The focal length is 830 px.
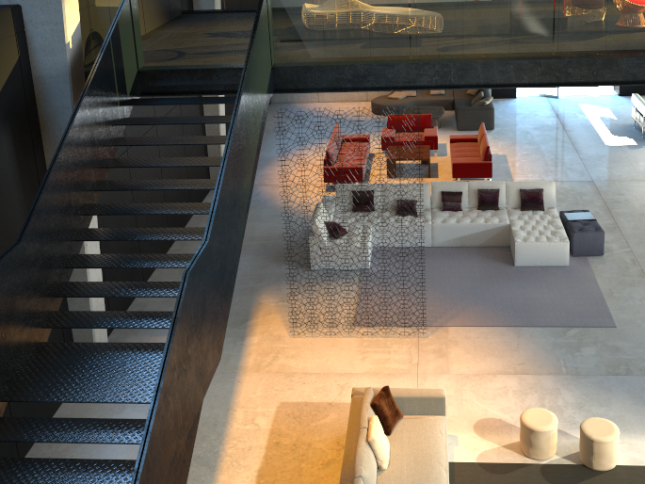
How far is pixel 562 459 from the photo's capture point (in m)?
9.15

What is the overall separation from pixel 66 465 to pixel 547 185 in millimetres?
9748

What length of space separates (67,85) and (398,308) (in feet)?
17.3

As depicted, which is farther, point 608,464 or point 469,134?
point 469,134

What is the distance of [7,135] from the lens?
9044mm

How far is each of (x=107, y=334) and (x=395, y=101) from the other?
1211cm

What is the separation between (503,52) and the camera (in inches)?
550

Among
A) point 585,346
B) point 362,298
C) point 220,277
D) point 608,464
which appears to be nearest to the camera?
point 220,277

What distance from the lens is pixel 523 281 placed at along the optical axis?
1284 centimetres

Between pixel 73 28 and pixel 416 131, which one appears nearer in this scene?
pixel 73 28

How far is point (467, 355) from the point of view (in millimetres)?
11087

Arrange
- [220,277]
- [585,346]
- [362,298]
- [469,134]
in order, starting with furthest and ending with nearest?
[469,134] → [362,298] → [585,346] → [220,277]

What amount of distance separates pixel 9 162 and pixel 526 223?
8.29 metres

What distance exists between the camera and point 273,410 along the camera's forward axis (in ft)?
33.8

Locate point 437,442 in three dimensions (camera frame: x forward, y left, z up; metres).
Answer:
(8.95, -1.20, -2.06)

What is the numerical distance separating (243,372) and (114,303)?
2.45m

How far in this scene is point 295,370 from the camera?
11039 mm

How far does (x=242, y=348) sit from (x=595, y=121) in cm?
1259

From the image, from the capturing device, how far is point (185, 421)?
6.84 meters

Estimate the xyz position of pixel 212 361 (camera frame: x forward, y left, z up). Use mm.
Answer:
(7630, 976, -1040)

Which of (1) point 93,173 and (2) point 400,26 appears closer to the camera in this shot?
(1) point 93,173

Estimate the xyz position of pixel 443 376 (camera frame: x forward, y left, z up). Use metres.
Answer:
(10.70, -1.53, -1.67)

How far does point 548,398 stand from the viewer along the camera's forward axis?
10133 millimetres
